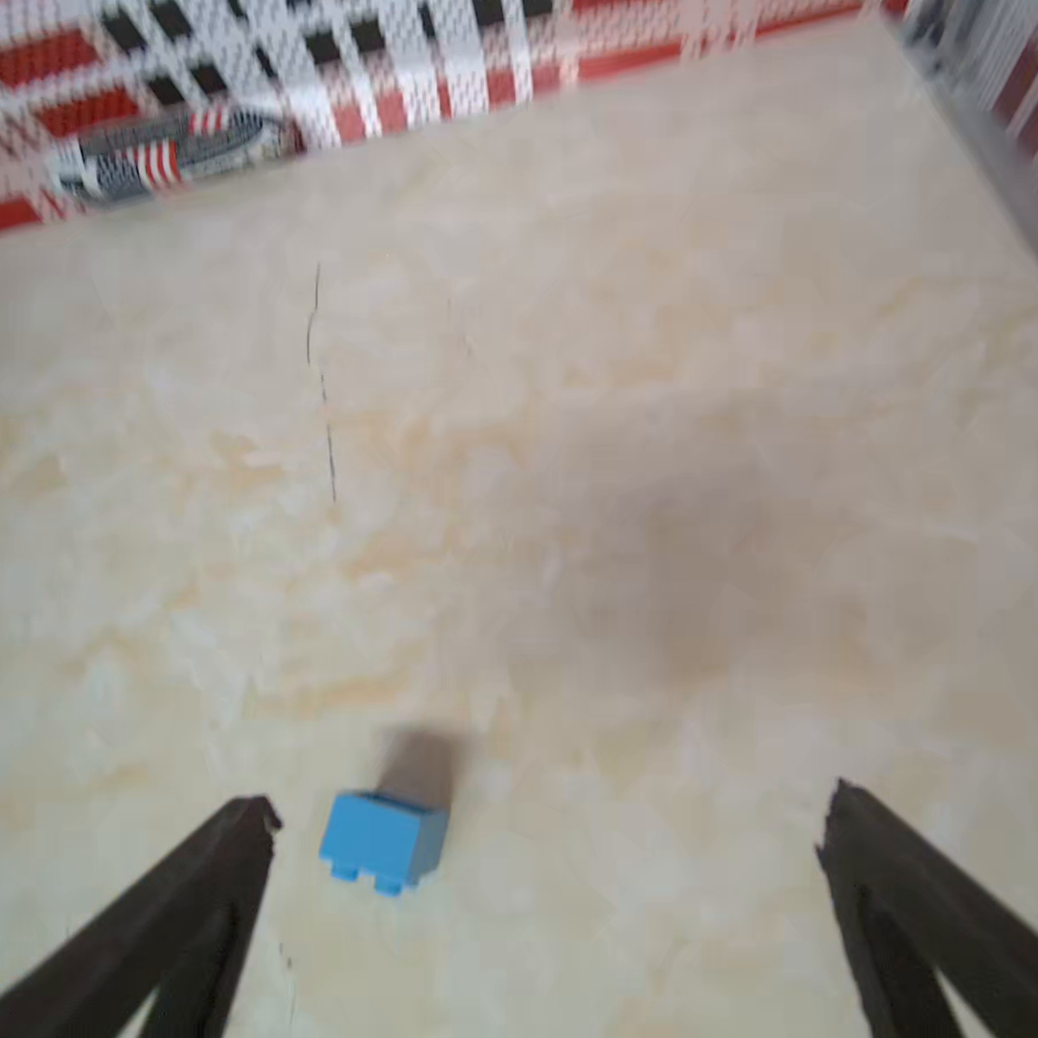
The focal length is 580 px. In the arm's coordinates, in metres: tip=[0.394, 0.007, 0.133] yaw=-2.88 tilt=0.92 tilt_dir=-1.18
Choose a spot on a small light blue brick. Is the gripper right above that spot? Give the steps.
Small light blue brick: pixel (384, 841)
Going straight down, the gripper lands at: (599, 825)
Gap right in the image ≈ -0.071 m
Gap up in the image ≈ -0.005 m
Image right, in the arm's axes = (cos(yaw), sin(yaw)) = (cos(-2.88), sin(-2.88)) = (-0.966, -0.259)
Image up, in the arm's axes = (-sin(yaw), cos(yaw)) = (0.259, -0.966)
Move = gap right * image right + gap up * image up = -0.071 * (-0.966, -0.259) + (-0.005) * (0.259, -0.966) = (0.067, 0.023) m
Target = tip + move = (0.394, 0.007) + (0.067, 0.023) = (0.461, 0.030) m
Length of the move = sqrt(0.067^2 + 0.023^2) = 0.071 m
Lined up (within 0.02 m)? 0.071 >= 0.02, so no
